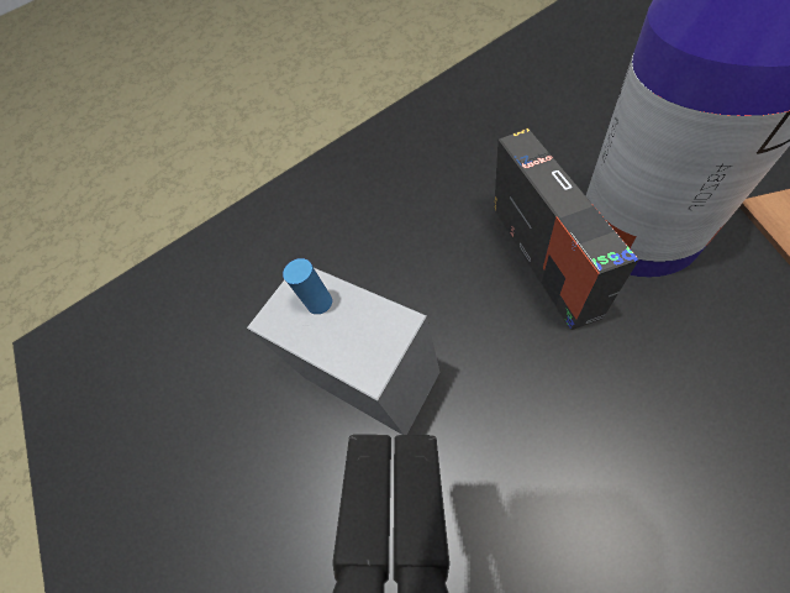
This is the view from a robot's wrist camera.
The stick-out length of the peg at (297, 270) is 24 millimeters.
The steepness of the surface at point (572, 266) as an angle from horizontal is 90°.
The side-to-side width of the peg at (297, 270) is 11 millimeters.
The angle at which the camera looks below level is 58°.
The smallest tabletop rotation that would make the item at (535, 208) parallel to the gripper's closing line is 72°.
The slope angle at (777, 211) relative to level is 0°.
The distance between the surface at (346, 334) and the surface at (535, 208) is 115 millimeters.
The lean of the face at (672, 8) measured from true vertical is 31°.
